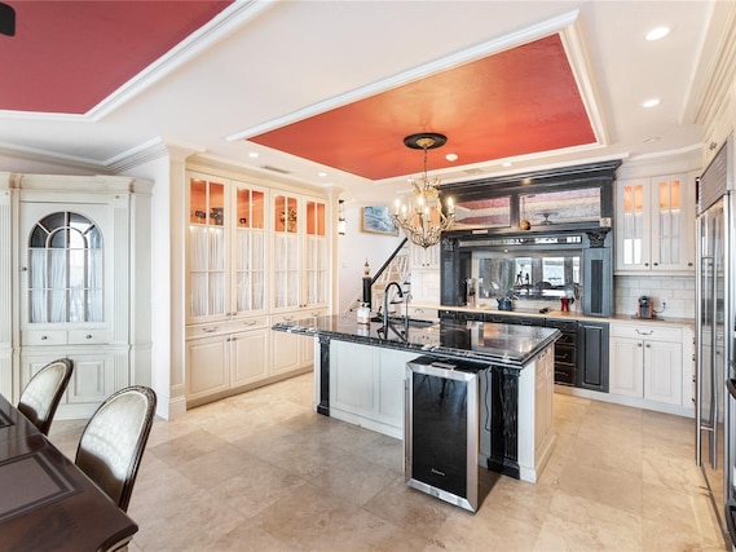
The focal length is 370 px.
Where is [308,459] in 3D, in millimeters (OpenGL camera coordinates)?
(-464, -1454, -2961)

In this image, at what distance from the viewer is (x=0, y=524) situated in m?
1.11

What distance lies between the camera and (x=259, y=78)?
7.99ft

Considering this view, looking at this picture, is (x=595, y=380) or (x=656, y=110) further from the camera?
(x=595, y=380)

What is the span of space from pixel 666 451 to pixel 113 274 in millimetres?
5366

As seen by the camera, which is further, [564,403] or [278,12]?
[564,403]

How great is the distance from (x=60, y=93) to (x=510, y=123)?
3.38 m

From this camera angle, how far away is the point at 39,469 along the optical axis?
4.58ft

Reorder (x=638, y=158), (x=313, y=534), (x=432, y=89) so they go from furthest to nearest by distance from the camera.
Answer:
(x=638, y=158) → (x=432, y=89) → (x=313, y=534)

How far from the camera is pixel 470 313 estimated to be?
5.06 metres

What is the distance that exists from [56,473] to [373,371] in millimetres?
2435

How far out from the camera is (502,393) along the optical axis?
2.69 meters

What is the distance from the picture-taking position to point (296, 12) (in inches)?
70.7

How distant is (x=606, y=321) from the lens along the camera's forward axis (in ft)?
13.3

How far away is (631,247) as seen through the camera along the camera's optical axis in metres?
4.21

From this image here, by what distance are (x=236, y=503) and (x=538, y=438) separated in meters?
2.14

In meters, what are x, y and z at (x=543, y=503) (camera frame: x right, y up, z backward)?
(1.14, -1.47, -2.35)

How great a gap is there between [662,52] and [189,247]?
4239mm

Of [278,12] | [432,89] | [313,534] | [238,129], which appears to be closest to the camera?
[278,12]

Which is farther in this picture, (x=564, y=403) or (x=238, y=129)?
(x=564, y=403)

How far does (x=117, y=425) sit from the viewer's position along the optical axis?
1657mm

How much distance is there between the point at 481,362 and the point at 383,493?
110cm

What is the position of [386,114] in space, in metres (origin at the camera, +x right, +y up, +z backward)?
(0.15, 1.27, -2.91)
